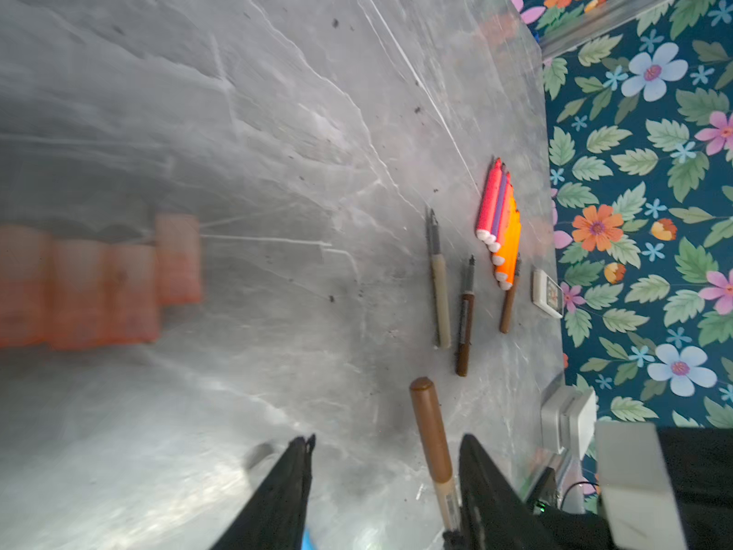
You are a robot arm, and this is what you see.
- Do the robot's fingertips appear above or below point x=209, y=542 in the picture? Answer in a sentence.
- In the picture, the robot's fingertips are above point x=209, y=542.
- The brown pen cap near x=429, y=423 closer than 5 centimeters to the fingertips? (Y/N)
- N.
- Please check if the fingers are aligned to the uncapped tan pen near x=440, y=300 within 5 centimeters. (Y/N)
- N.
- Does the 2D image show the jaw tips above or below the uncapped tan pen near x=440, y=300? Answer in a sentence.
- In the 2D image, the jaw tips are below the uncapped tan pen near x=440, y=300.
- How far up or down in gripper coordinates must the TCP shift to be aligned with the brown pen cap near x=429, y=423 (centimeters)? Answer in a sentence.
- The gripper should go 4.6 centimeters down.
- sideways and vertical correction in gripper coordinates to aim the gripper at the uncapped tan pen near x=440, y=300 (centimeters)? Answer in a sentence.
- Shift 4.8 centimeters right and 6.2 centimeters down.
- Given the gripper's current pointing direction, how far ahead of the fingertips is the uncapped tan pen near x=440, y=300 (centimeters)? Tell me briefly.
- About 18.8 centimeters, forward only.
